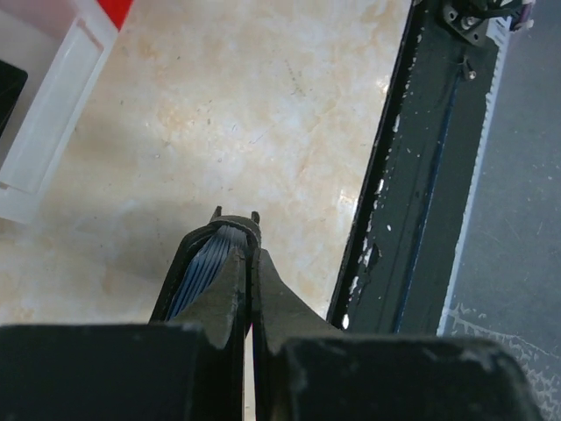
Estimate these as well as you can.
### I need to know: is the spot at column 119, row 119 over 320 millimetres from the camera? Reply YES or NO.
NO

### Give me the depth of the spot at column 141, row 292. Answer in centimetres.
I'd estimate 24.4 centimetres.

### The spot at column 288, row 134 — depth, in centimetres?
I'd estimate 30.6 centimetres.

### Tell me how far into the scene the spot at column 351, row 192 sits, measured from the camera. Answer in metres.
The camera is 0.339 metres from the spot at column 351, row 192.

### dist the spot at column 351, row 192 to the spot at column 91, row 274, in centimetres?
Roughly 21.9 centimetres in a straight line.

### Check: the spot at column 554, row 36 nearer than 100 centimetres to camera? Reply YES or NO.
YES

